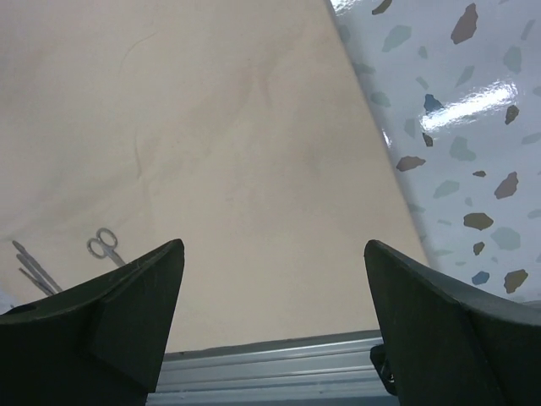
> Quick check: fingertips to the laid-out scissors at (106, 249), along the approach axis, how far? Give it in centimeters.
14 cm
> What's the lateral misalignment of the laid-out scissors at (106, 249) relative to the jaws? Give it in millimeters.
210 mm left
